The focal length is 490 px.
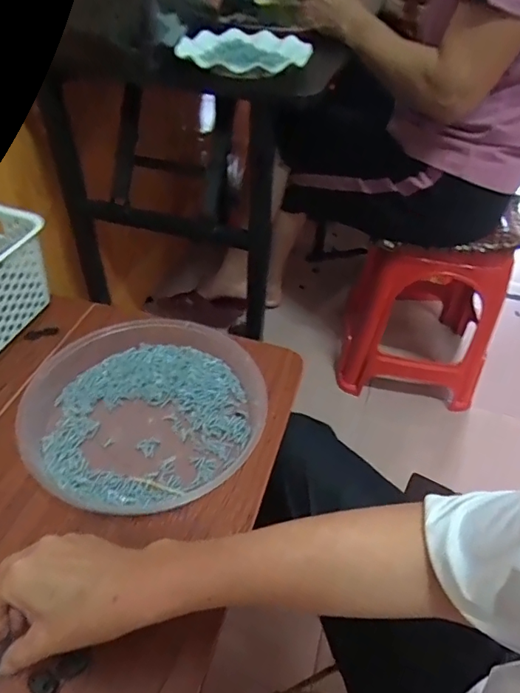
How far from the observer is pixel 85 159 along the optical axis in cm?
85.7

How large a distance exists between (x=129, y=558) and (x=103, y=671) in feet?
0.296

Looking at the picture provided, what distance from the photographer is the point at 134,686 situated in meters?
0.344

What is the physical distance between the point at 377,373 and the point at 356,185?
46.1 cm

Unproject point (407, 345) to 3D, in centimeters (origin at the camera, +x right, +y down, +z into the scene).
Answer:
(41.4, -0.3, 137.9)

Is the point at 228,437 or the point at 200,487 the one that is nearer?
the point at 200,487

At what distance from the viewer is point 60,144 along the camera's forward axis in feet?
2.764

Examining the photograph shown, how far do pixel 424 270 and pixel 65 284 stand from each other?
74.6cm

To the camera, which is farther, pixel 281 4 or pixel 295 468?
pixel 281 4

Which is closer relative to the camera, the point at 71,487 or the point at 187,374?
the point at 71,487

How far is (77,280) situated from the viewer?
103.8 cm

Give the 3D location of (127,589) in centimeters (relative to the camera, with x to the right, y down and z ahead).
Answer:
(-8.6, 15.8, 31.9)

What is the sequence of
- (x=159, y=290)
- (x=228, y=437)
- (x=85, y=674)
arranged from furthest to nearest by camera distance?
(x=159, y=290) → (x=228, y=437) → (x=85, y=674)

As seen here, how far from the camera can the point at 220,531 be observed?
0.435 m

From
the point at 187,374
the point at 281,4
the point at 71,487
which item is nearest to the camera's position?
the point at 71,487

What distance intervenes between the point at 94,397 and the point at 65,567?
225mm

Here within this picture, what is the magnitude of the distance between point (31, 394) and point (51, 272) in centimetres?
60.5

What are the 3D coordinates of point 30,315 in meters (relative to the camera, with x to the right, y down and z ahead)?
(-0.279, -0.037, 0.598)

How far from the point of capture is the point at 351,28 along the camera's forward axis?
797mm

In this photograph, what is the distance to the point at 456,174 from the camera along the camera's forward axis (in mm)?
833

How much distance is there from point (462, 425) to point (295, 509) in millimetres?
859

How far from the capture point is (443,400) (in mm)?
1271

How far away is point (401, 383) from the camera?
1272 mm
